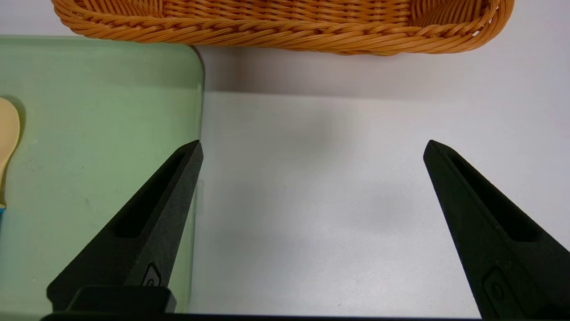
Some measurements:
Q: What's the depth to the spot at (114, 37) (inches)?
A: 7.5in
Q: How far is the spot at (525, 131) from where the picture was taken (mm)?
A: 250mm
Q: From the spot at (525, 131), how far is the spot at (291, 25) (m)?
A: 0.225m
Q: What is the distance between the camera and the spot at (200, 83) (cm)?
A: 27.1cm
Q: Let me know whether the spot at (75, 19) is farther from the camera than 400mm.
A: no
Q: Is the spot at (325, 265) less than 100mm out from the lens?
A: no
